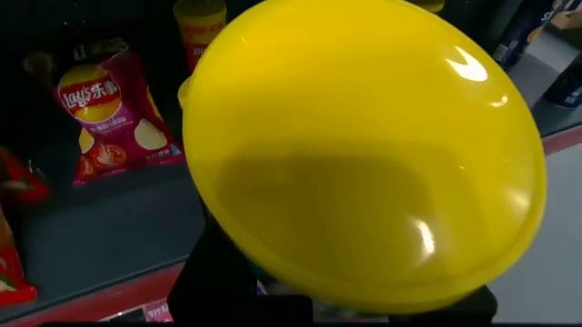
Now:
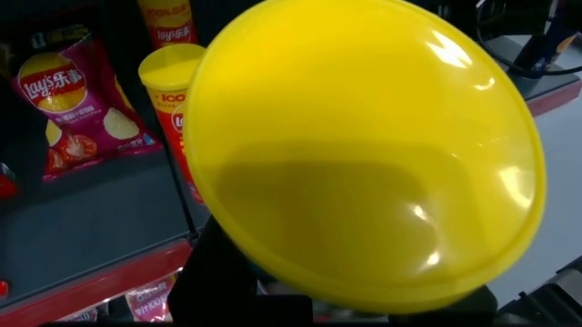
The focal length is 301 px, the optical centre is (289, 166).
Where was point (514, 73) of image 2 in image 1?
[548, 99]
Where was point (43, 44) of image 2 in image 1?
[83, 55]
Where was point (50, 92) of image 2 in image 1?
[87, 102]
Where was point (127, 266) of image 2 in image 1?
[150, 279]
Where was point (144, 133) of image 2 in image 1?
[171, 144]
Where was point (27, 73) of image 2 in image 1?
[67, 83]
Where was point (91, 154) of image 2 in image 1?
[120, 163]
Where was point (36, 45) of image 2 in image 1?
[77, 57]
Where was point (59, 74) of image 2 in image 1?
[97, 85]
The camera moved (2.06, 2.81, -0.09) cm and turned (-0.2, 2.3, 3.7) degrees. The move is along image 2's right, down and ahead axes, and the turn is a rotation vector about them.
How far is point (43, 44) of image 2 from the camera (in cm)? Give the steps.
Same point in image 1: (83, 55)
Lens distortion: small
Corrected for the turn = (83, 55) rotated by (0.2, -2.3, -3.7) degrees = (57, 65)
Disparity in y = 65 - 44 = 21 px
Pixels from centre = 65 - 166 = -101 px
Depth = (focal length × move down - pixels from centre × move ahead) / disparity = (301 × 2.81 - (-101) × (-0.09)) / 21 = (845.81 - 9.09) / 21 = 836.72 / 21 = 39.8 cm
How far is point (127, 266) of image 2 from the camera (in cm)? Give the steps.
Same point in image 1: (150, 279)
Lens distortion: small
Corrected for the turn = (150, 279) rotated by (0.2, -2.3, -3.7) degrees = (143, 289)
Disparity in y = 289 - 266 = 23 px
Pixels from centre = 289 - 166 = 123 px
Depth = (focal length × move down - pixels from centre × move ahead) / disparity = (301 × 2.81 - 123 × (-0.09)) / 23 = (845.81 - (-11.07)) / 23 = 856.88 / 23 = 37.3 cm
